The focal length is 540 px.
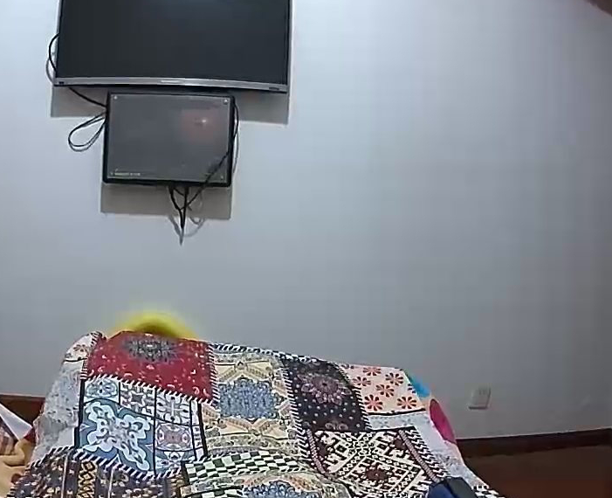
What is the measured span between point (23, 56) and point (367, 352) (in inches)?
61.53

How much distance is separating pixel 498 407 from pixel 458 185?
35.51 inches

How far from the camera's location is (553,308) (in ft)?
6.692

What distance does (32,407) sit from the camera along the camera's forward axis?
3.433 feet

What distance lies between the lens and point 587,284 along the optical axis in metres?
2.069

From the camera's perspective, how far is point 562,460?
2028 mm

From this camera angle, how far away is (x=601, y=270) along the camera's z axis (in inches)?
81.85

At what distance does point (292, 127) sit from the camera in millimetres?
1740

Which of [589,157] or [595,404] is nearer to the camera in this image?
[589,157]

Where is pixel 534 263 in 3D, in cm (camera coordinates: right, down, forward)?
(91.1, 2.9, 199.4)

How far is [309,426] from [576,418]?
1812mm

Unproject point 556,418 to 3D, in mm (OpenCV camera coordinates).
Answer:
(1149, 695, 2128)

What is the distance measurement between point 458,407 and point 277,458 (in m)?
1.428

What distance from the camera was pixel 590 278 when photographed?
81.45 inches

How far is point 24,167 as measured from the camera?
155.6 centimetres

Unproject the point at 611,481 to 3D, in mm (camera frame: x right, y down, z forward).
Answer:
(1351, 895, 1857)

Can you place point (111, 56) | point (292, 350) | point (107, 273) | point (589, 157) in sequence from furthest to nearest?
point (589, 157)
point (292, 350)
point (107, 273)
point (111, 56)

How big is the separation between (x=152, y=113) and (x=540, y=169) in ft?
4.729

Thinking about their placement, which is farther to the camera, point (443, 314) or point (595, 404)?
point (595, 404)

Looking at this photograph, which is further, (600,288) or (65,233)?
(600,288)

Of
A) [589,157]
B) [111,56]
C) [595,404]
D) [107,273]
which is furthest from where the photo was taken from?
[595,404]

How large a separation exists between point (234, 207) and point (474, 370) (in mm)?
1106

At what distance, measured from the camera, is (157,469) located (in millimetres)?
741
